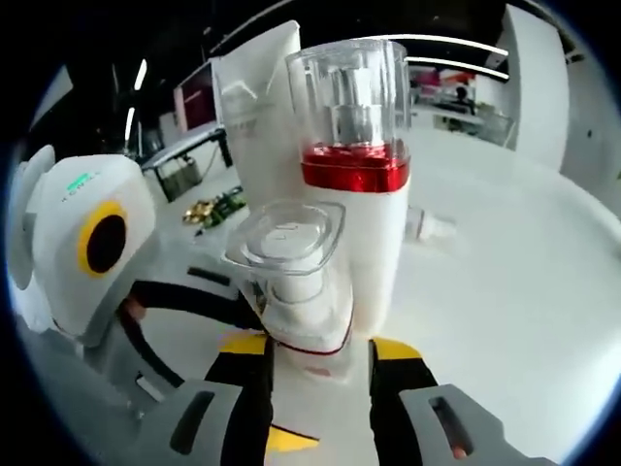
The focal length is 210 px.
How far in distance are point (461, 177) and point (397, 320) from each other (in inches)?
13.40

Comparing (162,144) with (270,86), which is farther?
(162,144)

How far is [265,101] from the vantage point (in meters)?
0.070

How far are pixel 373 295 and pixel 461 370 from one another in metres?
0.100

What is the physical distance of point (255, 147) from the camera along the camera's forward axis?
0.086 meters

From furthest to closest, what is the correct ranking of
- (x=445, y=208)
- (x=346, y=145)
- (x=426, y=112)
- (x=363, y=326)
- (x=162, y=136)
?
(x=162, y=136), (x=426, y=112), (x=445, y=208), (x=363, y=326), (x=346, y=145)

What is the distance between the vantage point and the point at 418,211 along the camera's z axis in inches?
8.08

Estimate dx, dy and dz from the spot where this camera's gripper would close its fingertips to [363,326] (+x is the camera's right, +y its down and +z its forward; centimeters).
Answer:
(1.4, -0.3, -0.8)

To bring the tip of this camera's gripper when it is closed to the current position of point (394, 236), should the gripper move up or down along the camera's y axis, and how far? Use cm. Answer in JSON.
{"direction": "up", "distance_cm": 5.8}

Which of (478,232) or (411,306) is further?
(478,232)

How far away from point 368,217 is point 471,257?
0.598 ft

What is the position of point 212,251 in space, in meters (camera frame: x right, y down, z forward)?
(-0.145, 0.012, 0.242)

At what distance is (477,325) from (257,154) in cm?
19.5

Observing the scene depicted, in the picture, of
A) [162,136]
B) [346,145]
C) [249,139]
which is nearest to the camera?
[346,145]

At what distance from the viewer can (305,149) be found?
0.243 feet

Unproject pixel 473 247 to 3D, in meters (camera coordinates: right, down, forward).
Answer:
(0.171, 0.005, 0.188)

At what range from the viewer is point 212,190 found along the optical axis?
0.421 metres

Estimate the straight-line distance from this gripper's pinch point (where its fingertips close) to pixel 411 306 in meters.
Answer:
0.066

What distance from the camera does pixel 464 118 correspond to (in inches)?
60.10

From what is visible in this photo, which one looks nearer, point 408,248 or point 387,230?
point 387,230

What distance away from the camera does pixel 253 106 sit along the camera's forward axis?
73 mm

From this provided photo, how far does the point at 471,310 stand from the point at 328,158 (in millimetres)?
167

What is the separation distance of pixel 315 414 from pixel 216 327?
113mm

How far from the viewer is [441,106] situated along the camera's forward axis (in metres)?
2.079

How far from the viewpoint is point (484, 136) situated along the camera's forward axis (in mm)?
1332

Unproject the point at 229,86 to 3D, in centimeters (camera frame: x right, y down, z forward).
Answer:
(-4.7, -7.8, 7.3)

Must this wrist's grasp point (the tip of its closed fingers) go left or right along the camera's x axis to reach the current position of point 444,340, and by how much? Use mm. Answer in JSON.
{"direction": "right", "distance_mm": 81}
